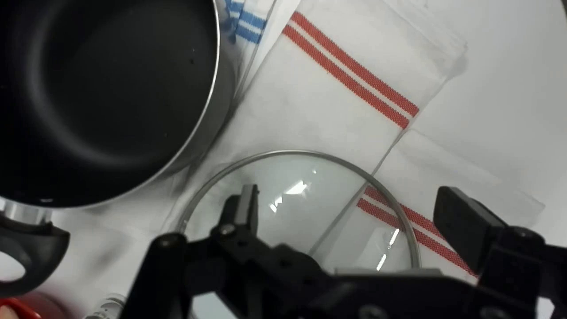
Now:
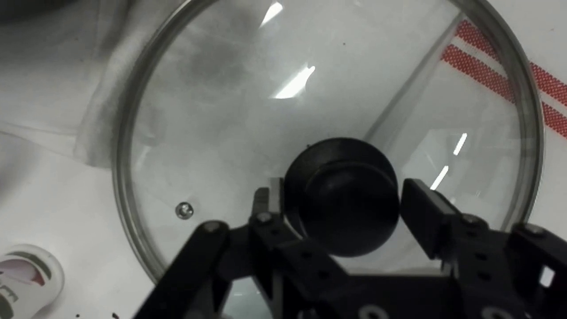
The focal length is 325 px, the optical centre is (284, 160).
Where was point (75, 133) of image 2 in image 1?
[154, 234]
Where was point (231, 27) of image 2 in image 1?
[241, 183]
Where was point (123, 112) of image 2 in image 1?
[180, 224]
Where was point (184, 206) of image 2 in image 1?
hidden
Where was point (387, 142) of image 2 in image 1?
[327, 250]
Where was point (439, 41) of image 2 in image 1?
[355, 196]
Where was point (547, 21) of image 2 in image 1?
[416, 188]
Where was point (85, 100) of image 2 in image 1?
[161, 218]
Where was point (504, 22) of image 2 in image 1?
[389, 189]
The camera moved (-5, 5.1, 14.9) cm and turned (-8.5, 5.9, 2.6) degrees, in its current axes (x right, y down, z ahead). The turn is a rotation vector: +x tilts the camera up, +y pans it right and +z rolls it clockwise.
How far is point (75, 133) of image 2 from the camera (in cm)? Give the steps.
Same point in image 1: (154, 234)
Lens distortion: small
Corrected for the turn = (154, 234) rotated by (8.5, -5.9, -2.6) degrees = (120, 194)
Disparity in y = 194 - 133 = 61 px
Pixels from centre = 194 - 160 = 34 px
Depth = (focal length * move down - pixels from centre * move ahead) / disparity = (325 * 5.1 - 34 * 14.9) / 61 = (1657.5 - 506.6) / 61 = 1150.9 / 61 = 18.9 cm
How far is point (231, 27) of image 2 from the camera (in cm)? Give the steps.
Same point in image 1: (241, 183)
Lens distortion: small
Corrected for the turn = (241, 183) rotated by (8.5, -5.9, -2.6) degrees = (206, 137)
Disparity in y = 137 - 27 = 110 px
Pixels from centre = 137 - 160 = -23 px
Depth = (focal length * move down - pixels from centre * move ahead) / disparity = (325 * 5.1 - (-23) * 14.9) / 110 = (1657.5 - (-342.7)) / 110 = 2000.2 / 110 = 18.2 cm
